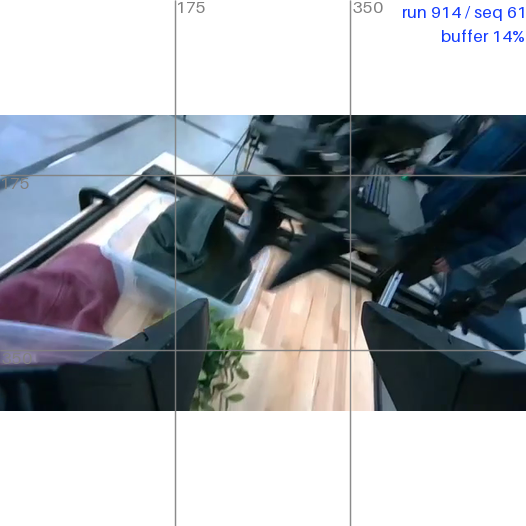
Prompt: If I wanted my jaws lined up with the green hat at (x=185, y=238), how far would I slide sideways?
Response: Centering the tool tip on the green hat at (x=185, y=238) calls for a sideways translation of 15.5 centimetres to the left.

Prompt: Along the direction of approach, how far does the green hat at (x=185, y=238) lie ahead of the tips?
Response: The axial distance from the jaws to the green hat at (x=185, y=238) is 36.7 centimetres.

